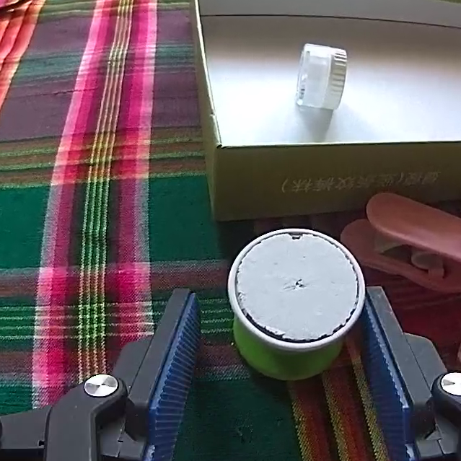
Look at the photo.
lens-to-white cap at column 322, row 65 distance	18 cm
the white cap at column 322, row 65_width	2 cm
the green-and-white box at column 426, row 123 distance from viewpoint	20 cm
